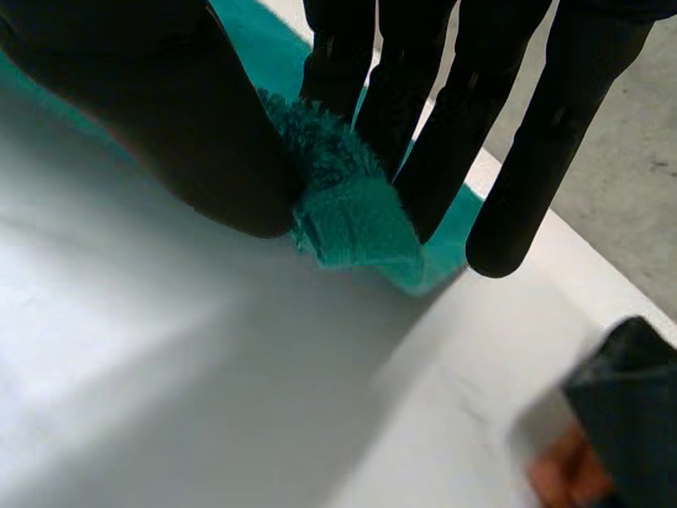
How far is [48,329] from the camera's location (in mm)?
166

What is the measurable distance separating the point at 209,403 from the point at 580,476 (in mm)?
168

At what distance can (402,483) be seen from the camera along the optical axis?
0.197 meters

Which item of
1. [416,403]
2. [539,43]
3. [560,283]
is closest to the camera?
[416,403]

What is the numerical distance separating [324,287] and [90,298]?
111mm

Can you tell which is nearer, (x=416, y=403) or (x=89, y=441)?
(x=89, y=441)

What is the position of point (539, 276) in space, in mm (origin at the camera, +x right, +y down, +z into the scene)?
(170, 19, 407)

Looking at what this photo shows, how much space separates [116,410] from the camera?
160 millimetres

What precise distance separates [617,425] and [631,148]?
42.7cm

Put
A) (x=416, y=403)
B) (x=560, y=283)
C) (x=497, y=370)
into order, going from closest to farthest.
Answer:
(x=416, y=403), (x=497, y=370), (x=560, y=283)

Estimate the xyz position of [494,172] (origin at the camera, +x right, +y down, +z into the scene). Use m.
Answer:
(0.176, -0.092, 0.545)

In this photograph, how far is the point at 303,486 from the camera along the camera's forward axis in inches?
6.88

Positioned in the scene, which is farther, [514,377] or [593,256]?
[593,256]

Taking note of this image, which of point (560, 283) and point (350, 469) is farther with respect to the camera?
point (560, 283)

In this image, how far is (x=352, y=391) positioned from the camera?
21.7 centimetres

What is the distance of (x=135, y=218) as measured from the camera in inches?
8.64

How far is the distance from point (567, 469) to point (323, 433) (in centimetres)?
12.1

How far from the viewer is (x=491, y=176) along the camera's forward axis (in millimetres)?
527

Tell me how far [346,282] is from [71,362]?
0.140 m

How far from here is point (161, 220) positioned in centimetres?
22.7

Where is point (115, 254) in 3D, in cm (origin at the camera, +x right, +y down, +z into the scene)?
(-9.2, 0.0, 20.1)

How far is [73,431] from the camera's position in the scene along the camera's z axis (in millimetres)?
149

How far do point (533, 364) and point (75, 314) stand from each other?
0.260 metres
